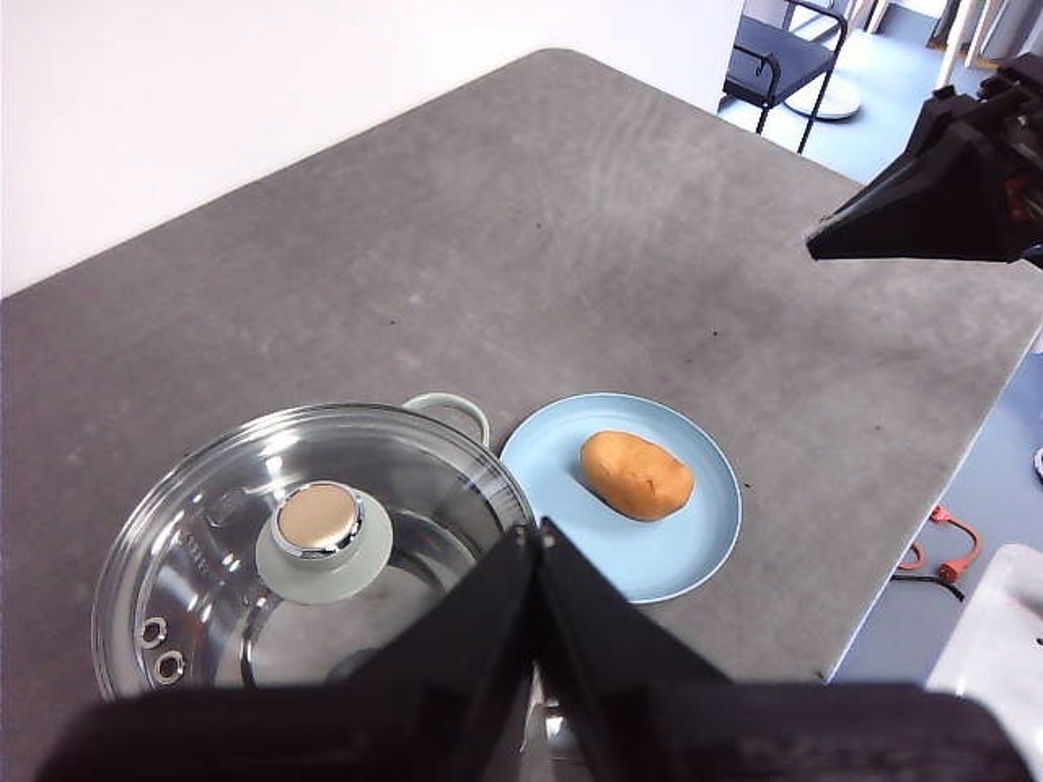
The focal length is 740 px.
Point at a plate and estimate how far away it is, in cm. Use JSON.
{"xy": [654, 561], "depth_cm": 58.8}
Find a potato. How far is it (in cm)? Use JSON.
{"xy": [631, 473], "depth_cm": 58.3}
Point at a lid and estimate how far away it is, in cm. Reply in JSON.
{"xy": [290, 546], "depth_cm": 37.5}
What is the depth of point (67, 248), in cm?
78.0
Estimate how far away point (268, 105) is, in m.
0.873
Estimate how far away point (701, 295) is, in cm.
80.7
